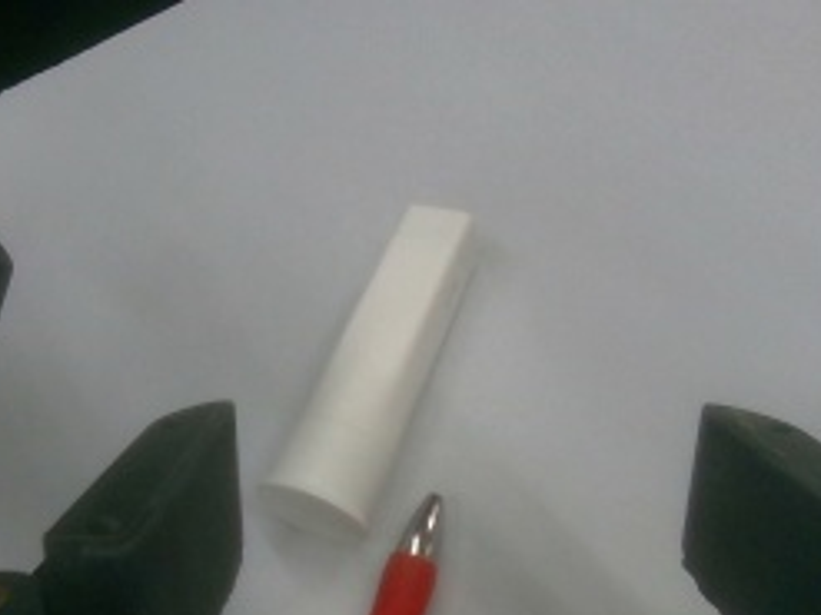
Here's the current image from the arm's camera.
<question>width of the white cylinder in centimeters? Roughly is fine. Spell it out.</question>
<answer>Two centimetres.</answer>
